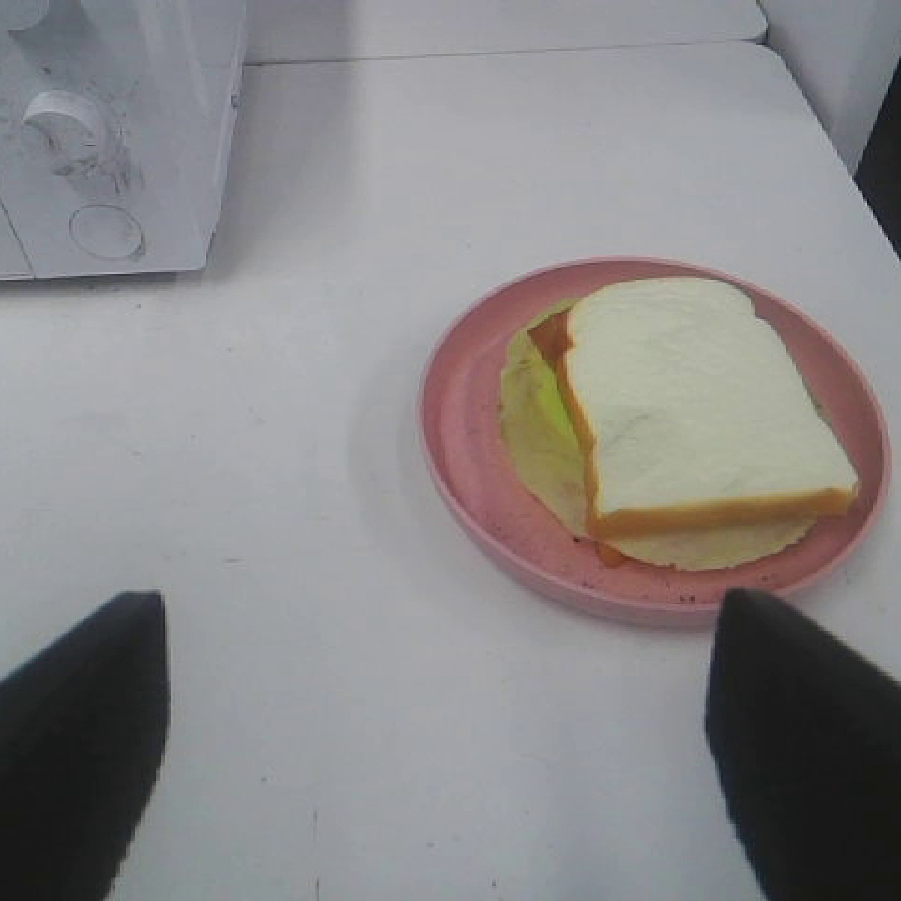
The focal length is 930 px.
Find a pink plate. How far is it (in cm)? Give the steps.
Pixel: (481, 488)
Edges: (425, 442), (886, 442)
Size in the image = 886 − 425 = 461 px
Real size ≈ 20.6 cm
Distance from the camera = focal length × real size / size in the image = 930 × 20.6 / 461 = 41.6 cm
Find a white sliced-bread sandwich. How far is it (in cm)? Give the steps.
Pixel: (701, 432)
Edges: (578, 441), (800, 378)
Size in the image = √((800 − 578)² + (441 − 378)²) = 231 px
Real size ≈ 10.5 cm
Distance from the camera = focal length × real size / size in the image = 930 × 10.5 / 231 = 42.3 cm
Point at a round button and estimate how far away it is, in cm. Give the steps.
Pixel: (106, 229)
Edges: (70, 231), (141, 231)
Size in the image = 141 − 70 = 71 px
Real size ≈ 3.6 cm
Distance from the camera = focal length × real size / size in the image = 930 × 3.6 / 71 = 47.2 cm
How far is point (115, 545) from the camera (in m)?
0.426
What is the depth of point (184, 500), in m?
0.441
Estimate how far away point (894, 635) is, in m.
0.393
